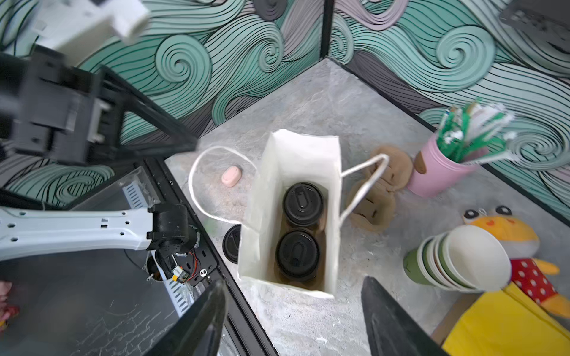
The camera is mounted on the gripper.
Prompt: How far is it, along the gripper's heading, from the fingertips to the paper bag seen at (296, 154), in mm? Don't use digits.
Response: two hundred eighty-three millimetres

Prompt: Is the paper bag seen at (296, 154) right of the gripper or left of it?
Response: right

